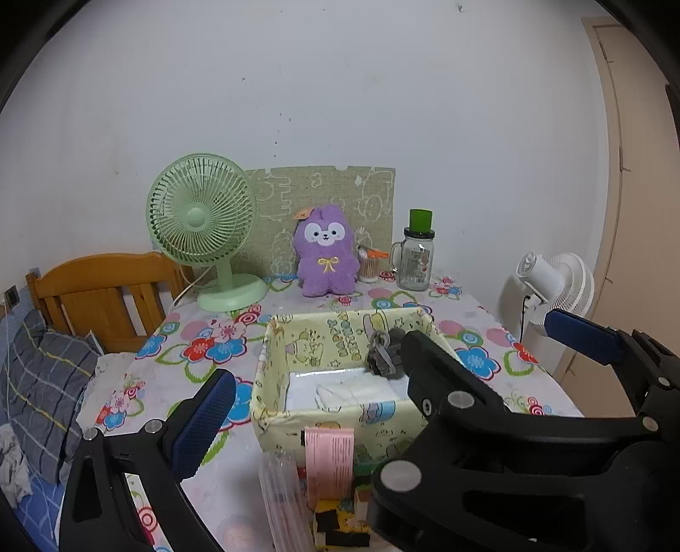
Operator: If the purple plush tows the white fan at (557, 289) behind it, which way is the pair heading in the image, left or right?
Robot: left
Operator: Would shoving the green fan at (202, 229) rightward bring it closer to the middle of the picture?
Robot: yes
Operator: If the picture loses rows of pixels from its top, does the pink packet at (330, 450) outlast the green fan at (202, 229)?
Robot: yes
Operator: After rotating the image 180 degrees, is the purple plush on the right or left of the green fan at (202, 229)?
Robot: left
Operator: Sweeping upward from the bottom border of the picture, would the pink packet at (330, 450) be reached after the purple plush?
Robot: no
